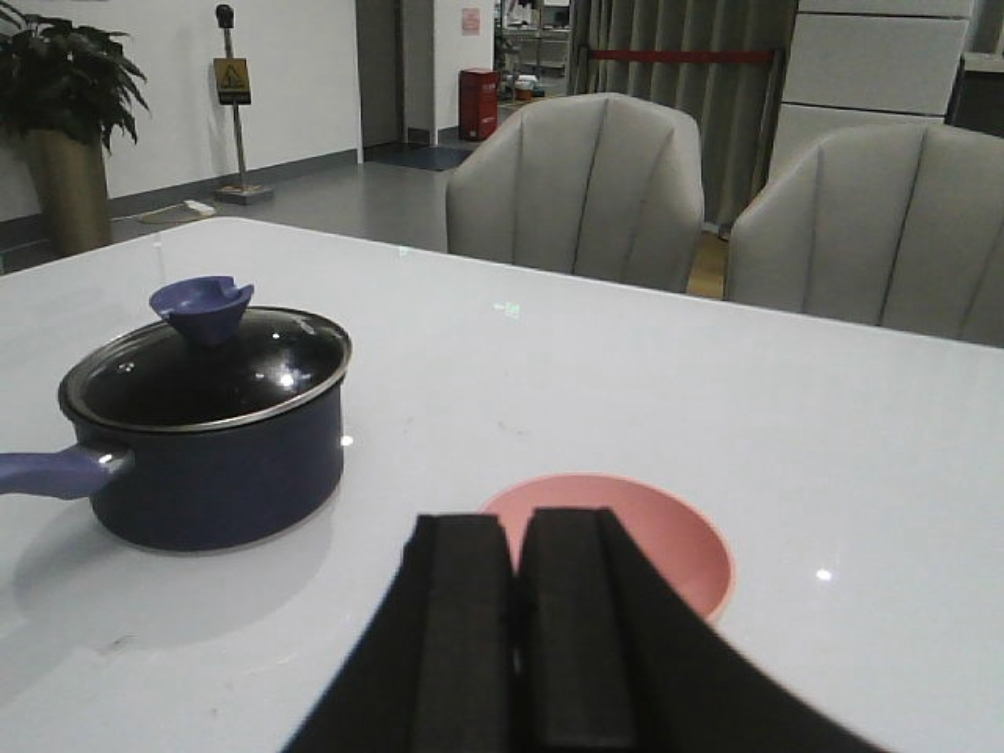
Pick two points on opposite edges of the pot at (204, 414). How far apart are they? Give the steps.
Real span ≈ 17.6 cm
Edge pixels: (73, 368), (340, 471)
Apparent span = √((340 − 73)² + (471 − 368)²) = 286 px
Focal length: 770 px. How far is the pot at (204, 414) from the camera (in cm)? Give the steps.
Depth = focal length × real span ÷ apparent span = 770 × 17.6 ÷ 286 = 47.4 cm
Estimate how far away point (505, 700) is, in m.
0.07
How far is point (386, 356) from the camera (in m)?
0.74
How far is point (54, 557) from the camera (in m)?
0.46
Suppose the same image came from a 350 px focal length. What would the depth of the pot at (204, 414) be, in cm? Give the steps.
Depth = focal length × real span ÷ apparent span = 350 × 17.6 ÷ 286 = 21.5 cm
